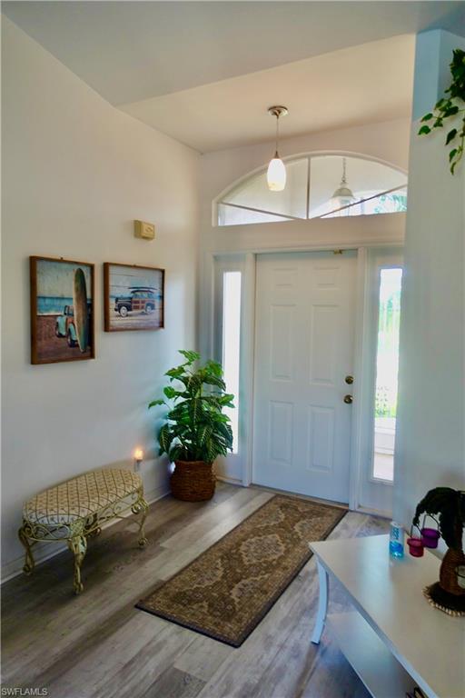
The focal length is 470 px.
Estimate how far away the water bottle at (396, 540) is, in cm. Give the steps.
Endpoints: (396, 521), (396, 558)
Physical size ≈ 16.8 cm
Size in pixels = 558 − 521 = 37 px
Distance from the camera = focal length × physical size ÷ size in pixels = 470 × 16.8 ÷ 37 = 213.4 cm
